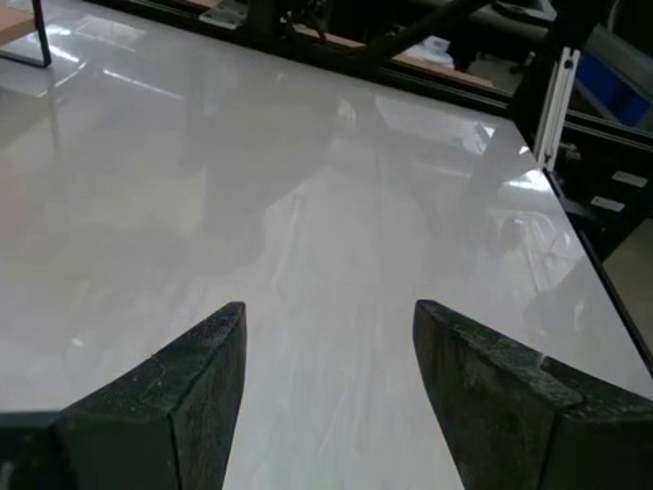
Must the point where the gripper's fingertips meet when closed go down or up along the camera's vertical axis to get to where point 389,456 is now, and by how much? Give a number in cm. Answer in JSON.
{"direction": "down", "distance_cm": 7.8}

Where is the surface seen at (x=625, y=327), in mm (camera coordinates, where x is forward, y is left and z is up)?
(325, -209, -58)

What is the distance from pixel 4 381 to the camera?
18.0 cm

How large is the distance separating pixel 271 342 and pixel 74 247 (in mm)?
129

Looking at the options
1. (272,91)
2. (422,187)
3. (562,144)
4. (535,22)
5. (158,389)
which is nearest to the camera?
(158,389)

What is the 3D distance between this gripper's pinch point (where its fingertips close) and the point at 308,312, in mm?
150

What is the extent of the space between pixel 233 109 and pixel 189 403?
39.8cm

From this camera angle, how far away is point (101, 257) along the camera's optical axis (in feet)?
0.807

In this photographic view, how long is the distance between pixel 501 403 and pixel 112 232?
0.253 metres

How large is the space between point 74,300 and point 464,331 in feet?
0.679

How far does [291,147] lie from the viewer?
1.306 ft

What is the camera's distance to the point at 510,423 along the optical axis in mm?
69

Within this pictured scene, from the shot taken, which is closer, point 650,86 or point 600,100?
point 650,86

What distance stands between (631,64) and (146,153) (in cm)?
242.8

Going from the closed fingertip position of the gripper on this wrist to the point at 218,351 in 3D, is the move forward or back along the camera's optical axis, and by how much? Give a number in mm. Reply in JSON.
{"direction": "back", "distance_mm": 31}

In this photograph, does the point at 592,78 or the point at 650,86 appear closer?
the point at 650,86

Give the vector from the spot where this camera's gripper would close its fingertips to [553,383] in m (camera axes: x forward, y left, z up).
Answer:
(-0.043, -0.032, 0.000)

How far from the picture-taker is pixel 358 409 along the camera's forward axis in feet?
0.720

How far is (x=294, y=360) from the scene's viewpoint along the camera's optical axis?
0.756ft

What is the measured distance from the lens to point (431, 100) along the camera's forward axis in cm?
58.1

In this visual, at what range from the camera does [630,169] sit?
24.51 inches

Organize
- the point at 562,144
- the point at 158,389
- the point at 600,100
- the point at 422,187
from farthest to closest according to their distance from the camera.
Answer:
the point at 600,100 > the point at 562,144 > the point at 422,187 > the point at 158,389

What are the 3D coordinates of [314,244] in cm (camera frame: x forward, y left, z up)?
(30.5, 0.9, 0.0)

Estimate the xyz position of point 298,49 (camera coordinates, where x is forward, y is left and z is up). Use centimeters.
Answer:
(56.5, 3.7, 25.0)

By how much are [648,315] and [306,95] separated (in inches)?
76.74

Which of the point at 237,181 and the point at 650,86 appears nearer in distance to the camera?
the point at 237,181

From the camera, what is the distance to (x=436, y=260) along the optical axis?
32.7cm
